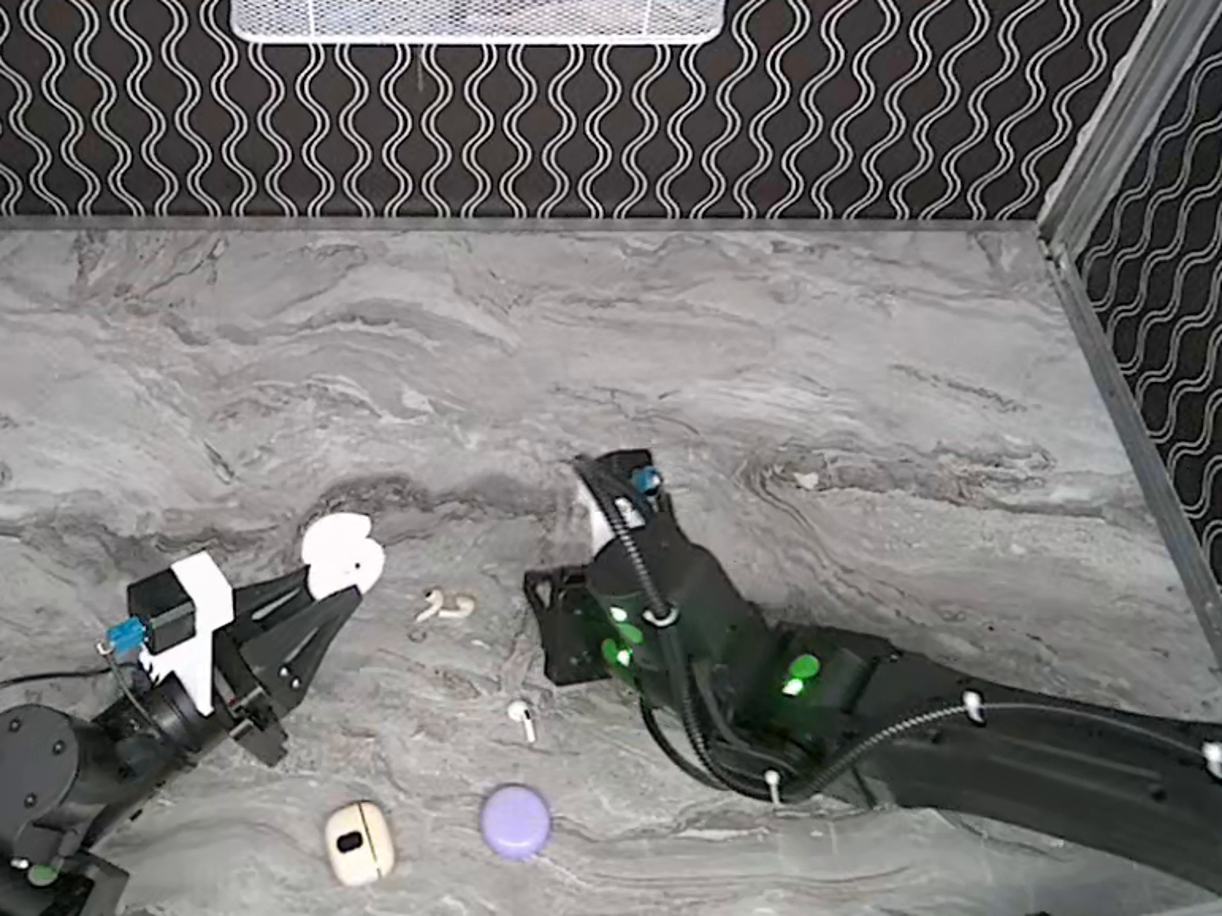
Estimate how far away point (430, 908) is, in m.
0.82
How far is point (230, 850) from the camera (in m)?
0.85
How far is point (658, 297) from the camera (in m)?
1.18
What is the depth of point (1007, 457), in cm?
105.6
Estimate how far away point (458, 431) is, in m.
1.07
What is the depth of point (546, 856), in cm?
84.2
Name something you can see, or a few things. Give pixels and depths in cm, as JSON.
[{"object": "purple round charging case", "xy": [515, 820], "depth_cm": 84.0}, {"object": "beige charging case", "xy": [363, 824], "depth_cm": 83.1}]
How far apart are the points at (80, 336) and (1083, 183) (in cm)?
101.2
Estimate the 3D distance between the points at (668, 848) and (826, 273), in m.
0.60
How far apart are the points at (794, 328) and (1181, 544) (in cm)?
38.4
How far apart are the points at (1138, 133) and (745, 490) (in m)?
0.53
